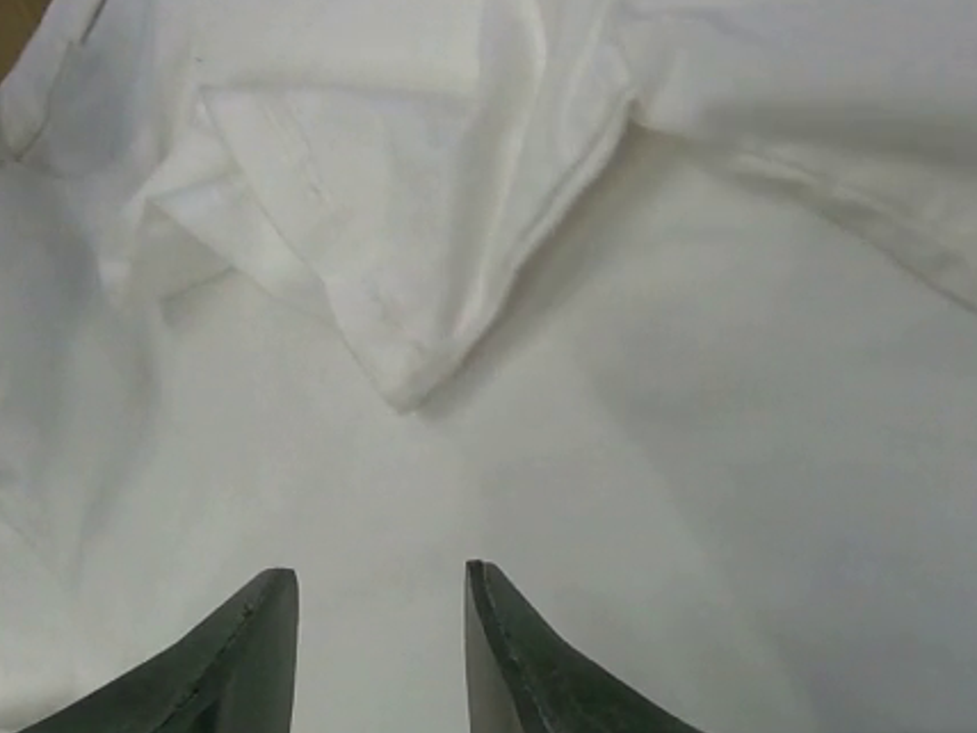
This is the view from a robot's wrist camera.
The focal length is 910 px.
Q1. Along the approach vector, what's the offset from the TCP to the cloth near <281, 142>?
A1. 13.6 centimeters

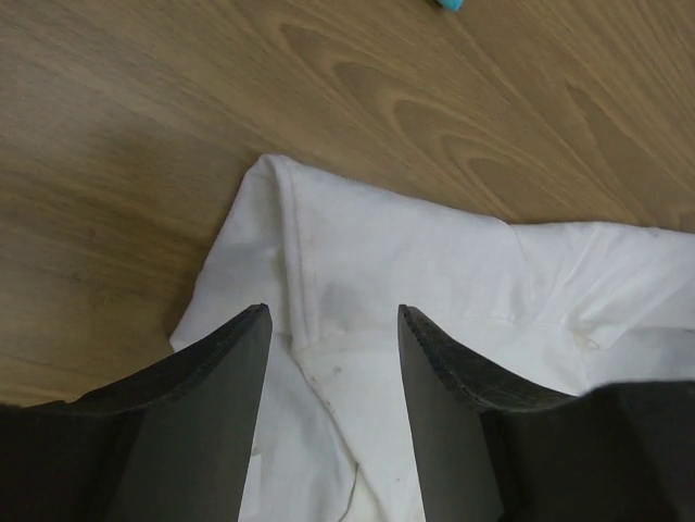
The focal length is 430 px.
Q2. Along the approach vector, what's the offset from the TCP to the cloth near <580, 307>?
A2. 8.6 centimeters

